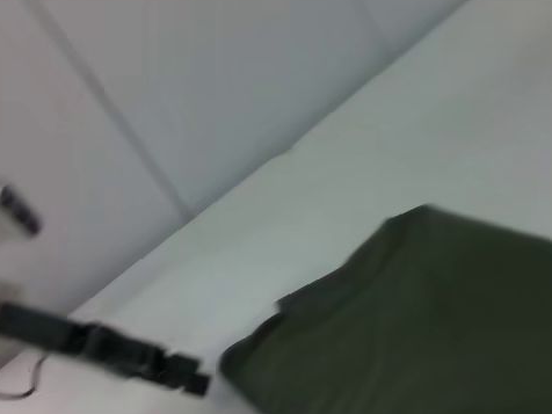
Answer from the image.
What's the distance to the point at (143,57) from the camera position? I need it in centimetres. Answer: Roughly 84.3 centimetres.
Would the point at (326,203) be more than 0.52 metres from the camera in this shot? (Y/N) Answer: Y.
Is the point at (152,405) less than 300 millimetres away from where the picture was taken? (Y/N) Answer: N.
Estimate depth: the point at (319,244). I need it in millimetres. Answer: 669 millimetres, roughly.
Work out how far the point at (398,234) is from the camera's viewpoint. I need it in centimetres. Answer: 59.2 centimetres, roughly.
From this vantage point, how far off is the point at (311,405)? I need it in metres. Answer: Approximately 0.475 metres.
